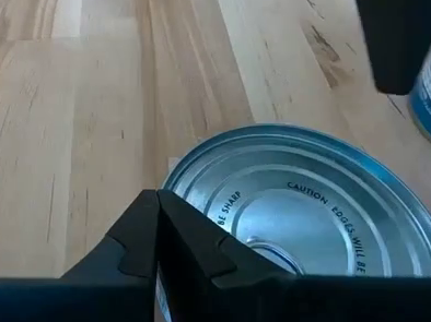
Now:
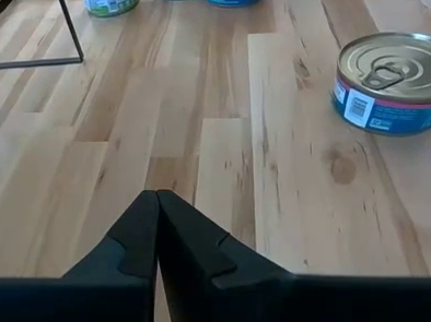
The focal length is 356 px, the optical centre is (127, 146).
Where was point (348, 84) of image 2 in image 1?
out of view
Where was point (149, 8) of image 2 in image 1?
out of view
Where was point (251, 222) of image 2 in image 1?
out of view
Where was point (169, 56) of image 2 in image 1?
[78, 15]
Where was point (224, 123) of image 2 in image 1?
hidden
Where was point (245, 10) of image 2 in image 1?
out of view
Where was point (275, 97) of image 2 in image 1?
[294, 104]
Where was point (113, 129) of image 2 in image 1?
out of view
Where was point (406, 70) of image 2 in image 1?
out of view
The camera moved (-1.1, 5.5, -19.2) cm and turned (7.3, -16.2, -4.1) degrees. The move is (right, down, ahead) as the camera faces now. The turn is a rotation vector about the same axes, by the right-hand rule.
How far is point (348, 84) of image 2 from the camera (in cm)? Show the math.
Match in image 1: out of view, so can't triangulate
Estimated depth ≈ 27.9 cm
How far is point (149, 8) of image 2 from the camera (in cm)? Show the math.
Match in image 1: out of view, so can't triangulate
Estimated depth ≈ 51.8 cm
